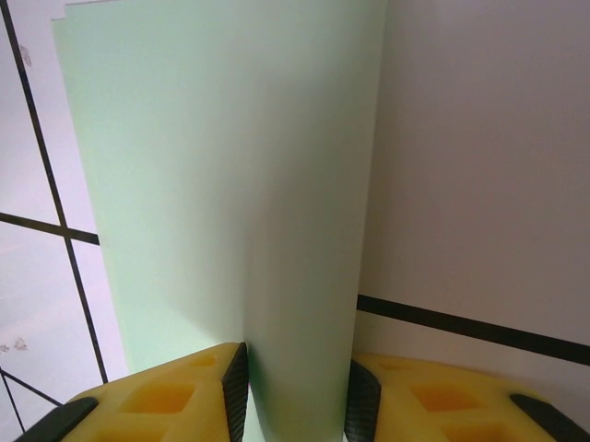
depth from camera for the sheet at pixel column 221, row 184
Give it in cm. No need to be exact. 7
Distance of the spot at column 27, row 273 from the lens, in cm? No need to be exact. 13
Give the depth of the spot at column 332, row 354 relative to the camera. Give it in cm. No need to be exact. 8
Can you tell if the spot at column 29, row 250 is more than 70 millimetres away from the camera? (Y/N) Y
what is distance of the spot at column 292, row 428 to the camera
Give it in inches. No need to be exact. 3
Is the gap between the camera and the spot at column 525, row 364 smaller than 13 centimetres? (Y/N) Y
